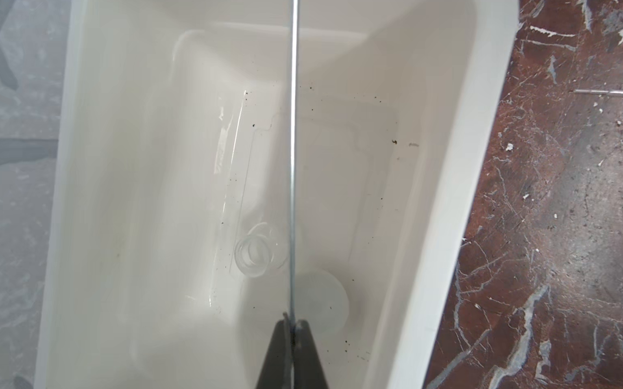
Give the depth of the white tub located at (66, 148) relative to the camera. Answer in a sentence.
Relative to the camera, the white tub located at (66, 148) sits at a depth of 16.9 cm.
Camera-wise, pixel (184, 336) or pixel (545, 261), which is closer? Answer in a sentence.
Comparing how far pixel (184, 336) and pixel (545, 261) are from the camera, the nearer is pixel (545, 261).
What's the depth of pixel (101, 348) in this frame? Answer in a sentence.
In this image, the depth of pixel (101, 348) is roughly 22.8 cm.
Which sits further from the lens, pixel (486, 62) or pixel (234, 332)? Answer in a sentence.
Given pixel (234, 332) and pixel (486, 62), the farther one from the lens is pixel (234, 332).
